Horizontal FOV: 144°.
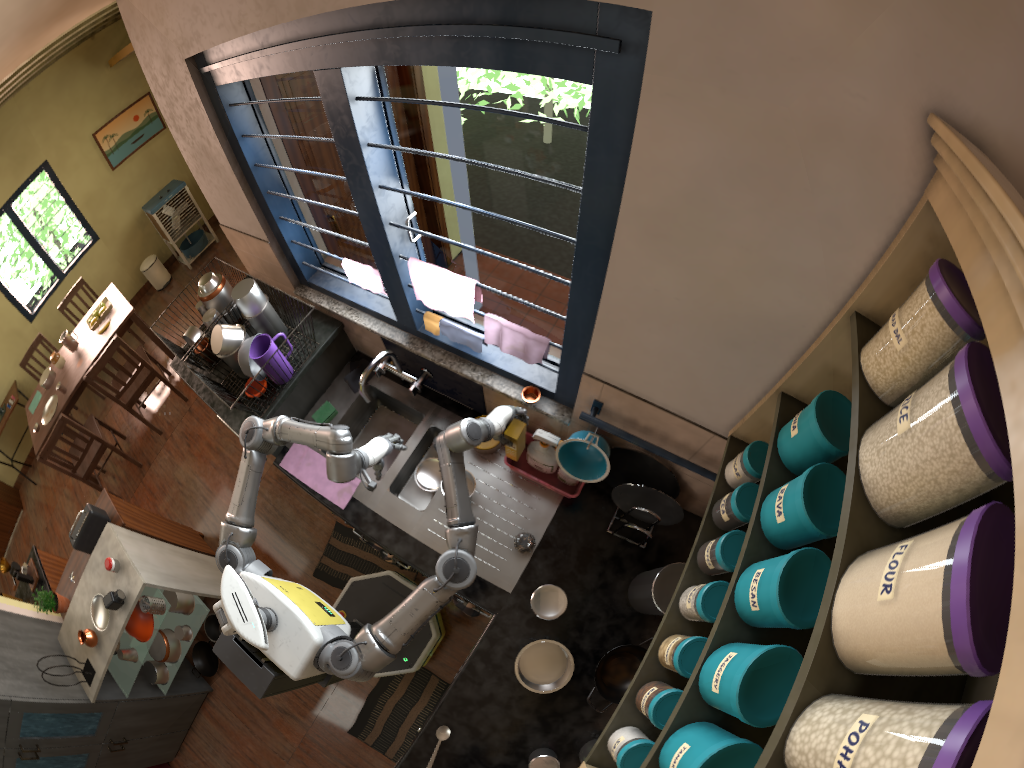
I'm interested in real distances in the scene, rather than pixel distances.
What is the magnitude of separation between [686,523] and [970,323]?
1217 mm

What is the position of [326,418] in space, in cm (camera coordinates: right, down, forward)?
(-73.0, 13.6, 149.1)

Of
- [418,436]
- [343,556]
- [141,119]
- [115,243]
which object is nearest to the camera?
[418,436]

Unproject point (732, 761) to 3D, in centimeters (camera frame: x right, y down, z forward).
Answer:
(25.3, 43.3, 27.4)

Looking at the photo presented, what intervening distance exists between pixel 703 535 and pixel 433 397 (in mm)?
1118

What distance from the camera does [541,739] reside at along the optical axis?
3.088ft

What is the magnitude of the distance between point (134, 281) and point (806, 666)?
5.608 metres

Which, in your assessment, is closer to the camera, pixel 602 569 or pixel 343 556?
pixel 602 569

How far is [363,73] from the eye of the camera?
631 mm

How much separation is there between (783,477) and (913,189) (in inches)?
19.09

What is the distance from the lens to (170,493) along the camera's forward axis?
2.217 meters

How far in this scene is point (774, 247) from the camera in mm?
471

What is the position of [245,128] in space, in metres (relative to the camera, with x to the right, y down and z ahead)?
(-0.831, -0.797, 0.905)

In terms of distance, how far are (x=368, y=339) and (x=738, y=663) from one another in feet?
5.019

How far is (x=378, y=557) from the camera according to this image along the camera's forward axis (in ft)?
6.814

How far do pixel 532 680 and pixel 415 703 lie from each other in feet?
3.717

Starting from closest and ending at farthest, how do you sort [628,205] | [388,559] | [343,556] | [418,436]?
[628,205] → [388,559] → [418,436] → [343,556]

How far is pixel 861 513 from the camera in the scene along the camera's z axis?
11.88 inches

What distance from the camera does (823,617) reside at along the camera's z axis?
0.854 ft

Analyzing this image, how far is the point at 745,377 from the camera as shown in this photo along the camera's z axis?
27.55 inches

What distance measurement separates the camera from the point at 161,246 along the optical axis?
3.309 metres

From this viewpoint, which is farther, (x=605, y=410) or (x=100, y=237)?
(x=100, y=237)

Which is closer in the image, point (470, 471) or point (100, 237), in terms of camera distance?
point (470, 471)
